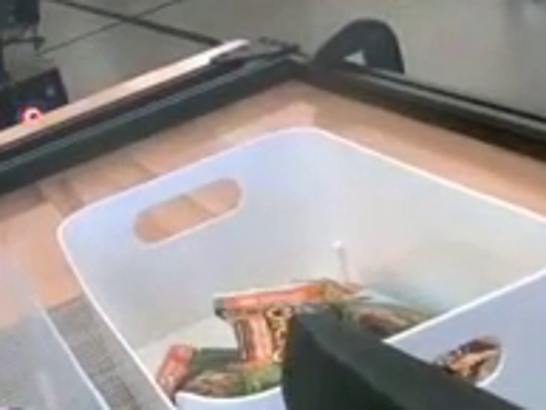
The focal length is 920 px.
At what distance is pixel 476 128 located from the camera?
0.628 m

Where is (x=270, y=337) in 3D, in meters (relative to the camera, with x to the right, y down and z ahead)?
(-0.003, 0.053, 0.383)

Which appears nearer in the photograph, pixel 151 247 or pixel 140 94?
pixel 151 247

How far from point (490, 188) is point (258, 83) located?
0.290 metres

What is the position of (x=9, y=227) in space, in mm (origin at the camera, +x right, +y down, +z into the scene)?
(-195, 17, 671)

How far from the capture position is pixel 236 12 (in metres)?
3.672

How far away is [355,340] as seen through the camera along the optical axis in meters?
0.100

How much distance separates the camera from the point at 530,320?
1.013 ft

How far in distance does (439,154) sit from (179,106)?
248 mm

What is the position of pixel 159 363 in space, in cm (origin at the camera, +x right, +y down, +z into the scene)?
(-5.6, 7.8, 45.6)

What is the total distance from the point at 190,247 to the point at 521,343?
0.641 ft

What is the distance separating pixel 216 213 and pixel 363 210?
0.229 feet

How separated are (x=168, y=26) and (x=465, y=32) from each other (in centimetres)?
111.6

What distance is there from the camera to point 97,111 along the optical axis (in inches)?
31.81

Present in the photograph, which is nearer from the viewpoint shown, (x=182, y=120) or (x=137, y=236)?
(x=137, y=236)

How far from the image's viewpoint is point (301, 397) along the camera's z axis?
4.35 inches

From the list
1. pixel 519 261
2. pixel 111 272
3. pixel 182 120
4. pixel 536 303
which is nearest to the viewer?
pixel 536 303

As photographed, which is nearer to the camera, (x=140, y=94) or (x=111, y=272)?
(x=111, y=272)

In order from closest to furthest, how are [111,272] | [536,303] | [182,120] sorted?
[536,303], [111,272], [182,120]

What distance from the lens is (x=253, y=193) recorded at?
18.63 inches

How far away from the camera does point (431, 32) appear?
10.841 ft

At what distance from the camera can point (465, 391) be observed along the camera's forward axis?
9.0cm

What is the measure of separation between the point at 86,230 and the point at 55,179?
0.310 m
